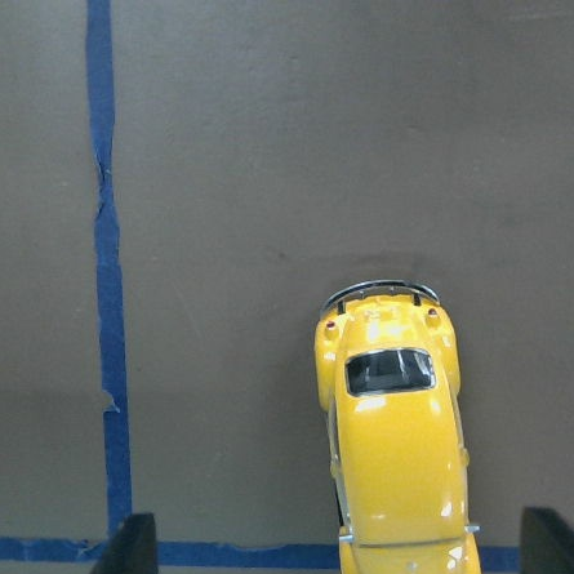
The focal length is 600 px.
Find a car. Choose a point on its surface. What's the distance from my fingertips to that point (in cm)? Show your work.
Where the fingertips would meet: at (335, 529), depth ≈ 16.0 cm
Car: at (386, 341), depth ≈ 19.0 cm
Forward = object depth - fingertip depth = 19.0 - 16.0 = 3.0 cm
Right of the fingertips ≈ 1.8 cm
Down from the fingertips ≈ -4.9 cm
Total distance = √(forward² + right² + down²) = √(3.0² + 1.8² + (-4.9)²) = 6.0 cm
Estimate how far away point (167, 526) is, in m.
0.232
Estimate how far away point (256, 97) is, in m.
0.216
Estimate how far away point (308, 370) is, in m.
0.222
